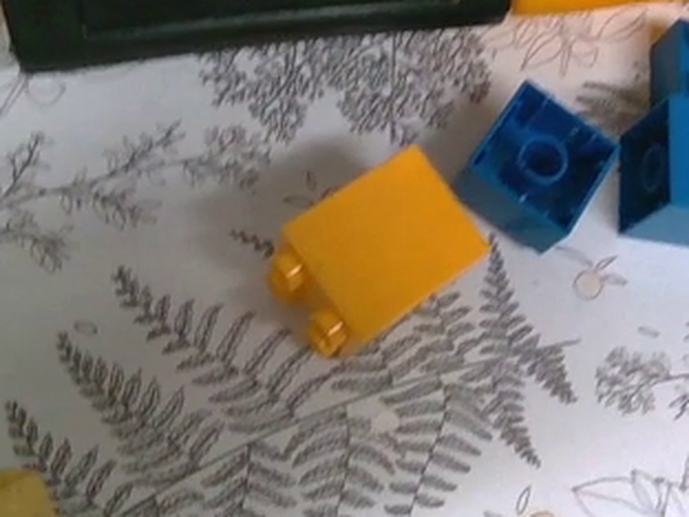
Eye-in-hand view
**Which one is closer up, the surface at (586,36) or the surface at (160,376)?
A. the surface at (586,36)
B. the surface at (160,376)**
B

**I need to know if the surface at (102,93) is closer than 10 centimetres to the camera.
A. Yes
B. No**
B

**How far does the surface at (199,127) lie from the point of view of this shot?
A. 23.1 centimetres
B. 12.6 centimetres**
A

